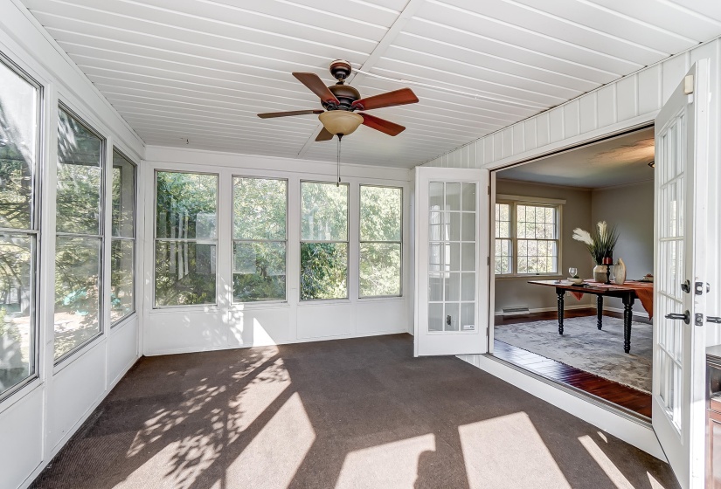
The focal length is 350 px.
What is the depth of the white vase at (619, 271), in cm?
470.7
